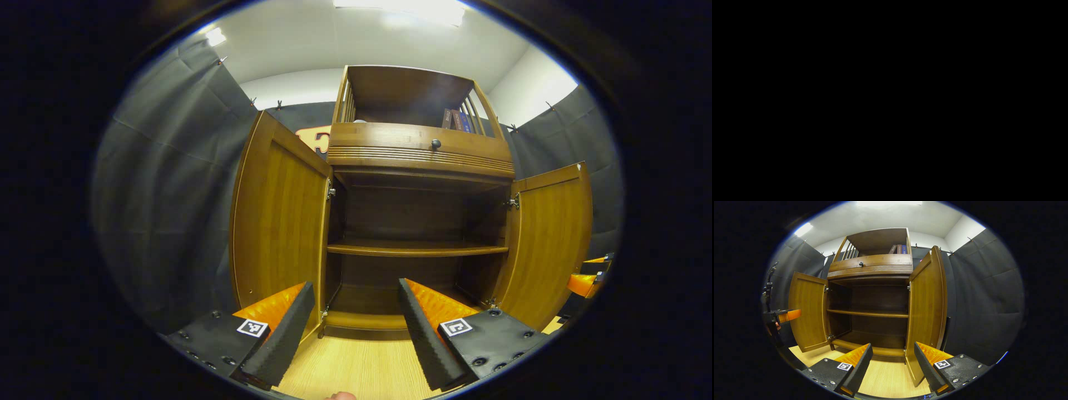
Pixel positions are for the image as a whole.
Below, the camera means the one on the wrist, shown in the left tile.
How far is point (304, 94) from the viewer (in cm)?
129.8

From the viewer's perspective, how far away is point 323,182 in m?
0.428

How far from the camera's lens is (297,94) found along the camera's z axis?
51.17 inches

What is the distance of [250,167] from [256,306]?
0.547ft

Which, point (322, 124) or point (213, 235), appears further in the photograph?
point (322, 124)

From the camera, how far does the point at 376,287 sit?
0.740 meters

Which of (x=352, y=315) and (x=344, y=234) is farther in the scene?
(x=344, y=234)

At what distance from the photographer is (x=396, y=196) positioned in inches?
29.52

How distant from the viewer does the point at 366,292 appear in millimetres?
736

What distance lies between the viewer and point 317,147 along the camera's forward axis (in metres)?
0.983

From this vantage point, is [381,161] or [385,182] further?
[385,182]

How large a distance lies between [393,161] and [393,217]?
36.3cm

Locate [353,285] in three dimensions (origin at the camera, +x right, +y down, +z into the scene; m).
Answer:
(-0.005, 0.442, 0.750)

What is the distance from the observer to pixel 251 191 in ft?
0.611

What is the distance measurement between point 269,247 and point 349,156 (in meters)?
0.331

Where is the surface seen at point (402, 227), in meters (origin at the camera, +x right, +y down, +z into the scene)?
(0.206, 0.118, 0.734)

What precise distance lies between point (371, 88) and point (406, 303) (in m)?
0.959
